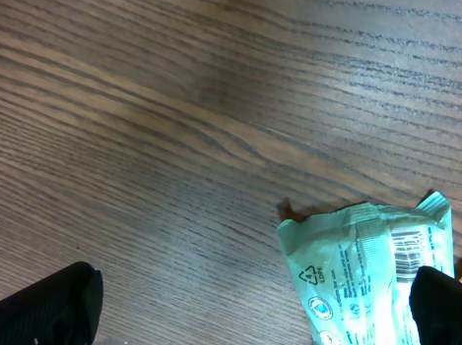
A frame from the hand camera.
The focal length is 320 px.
Operator: Are you pointing at the teal packet located at (358, 250) closely enough that the miss is under 2 centimetres? Return a boolean.
Robot: false
Operator: Moving forward 10 centimetres along where it's aimed, does the hand stay short of the teal packet located at (358, 250)? Return a boolean.
Robot: false
